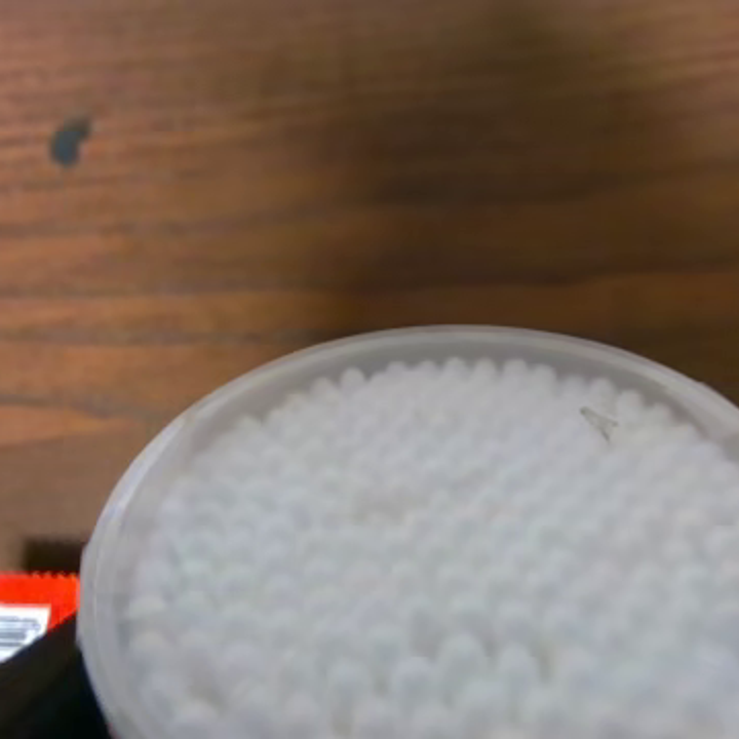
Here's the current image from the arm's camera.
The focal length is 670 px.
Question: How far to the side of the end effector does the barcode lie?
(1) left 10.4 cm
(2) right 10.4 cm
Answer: 1

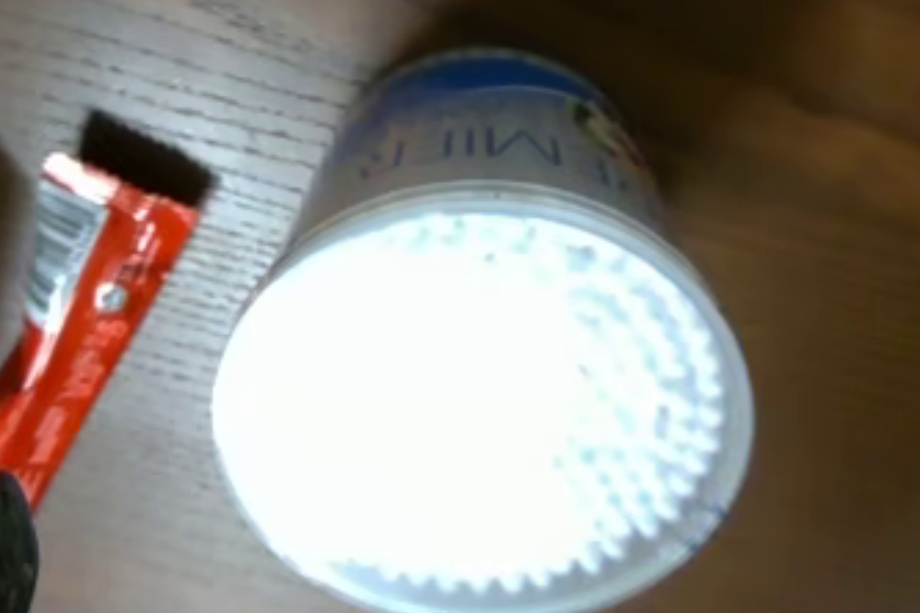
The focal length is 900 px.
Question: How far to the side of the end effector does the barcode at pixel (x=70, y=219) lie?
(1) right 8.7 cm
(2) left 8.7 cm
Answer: 2

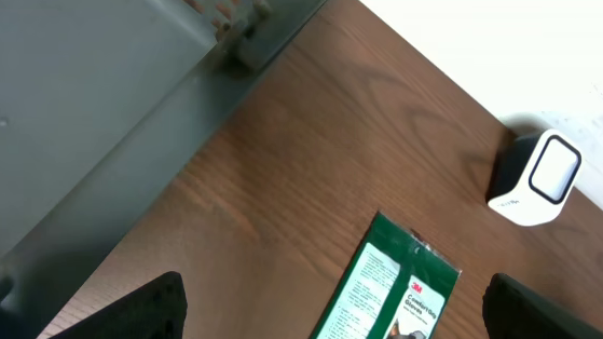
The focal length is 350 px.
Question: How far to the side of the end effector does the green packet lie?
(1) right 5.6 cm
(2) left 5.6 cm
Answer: 1

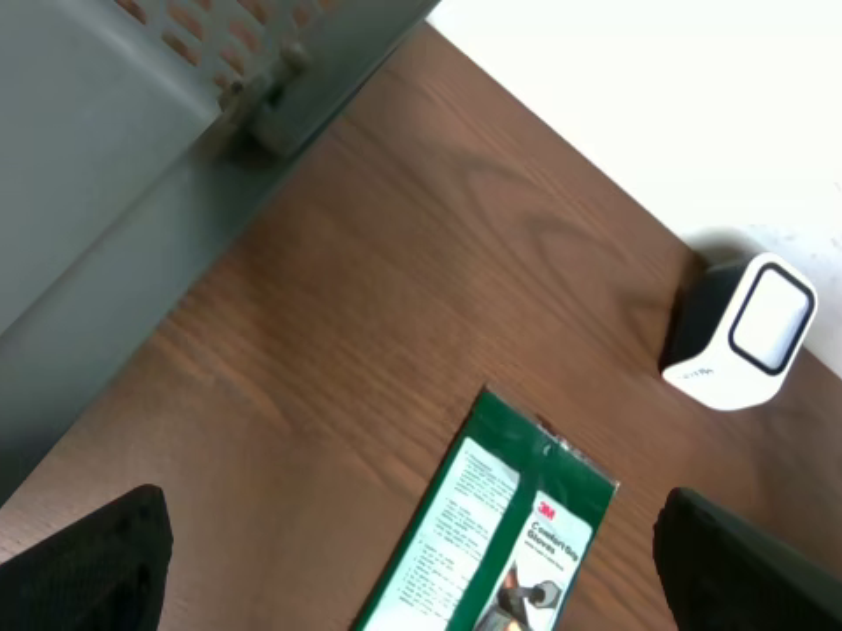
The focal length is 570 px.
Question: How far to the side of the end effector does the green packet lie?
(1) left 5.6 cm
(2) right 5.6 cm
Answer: 2

